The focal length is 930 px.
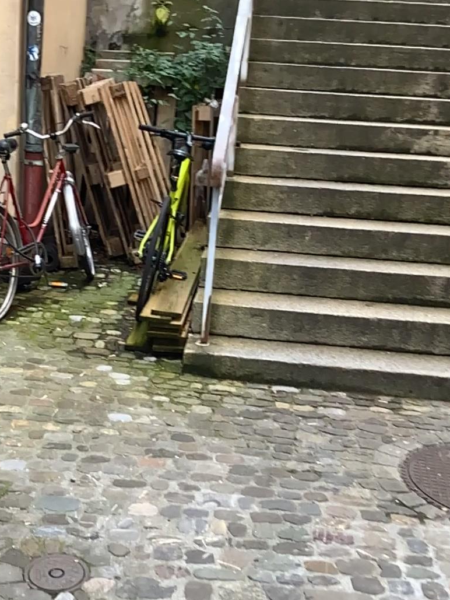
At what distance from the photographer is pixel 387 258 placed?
199 inches

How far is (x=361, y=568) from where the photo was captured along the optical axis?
111 inches

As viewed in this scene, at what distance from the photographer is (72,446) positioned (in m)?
3.49

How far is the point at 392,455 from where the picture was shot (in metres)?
3.71

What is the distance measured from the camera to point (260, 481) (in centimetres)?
335

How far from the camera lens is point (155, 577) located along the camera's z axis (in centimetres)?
269

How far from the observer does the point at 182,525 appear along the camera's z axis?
299 centimetres

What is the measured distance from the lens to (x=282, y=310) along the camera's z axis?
4701 mm

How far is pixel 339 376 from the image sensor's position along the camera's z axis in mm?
4430
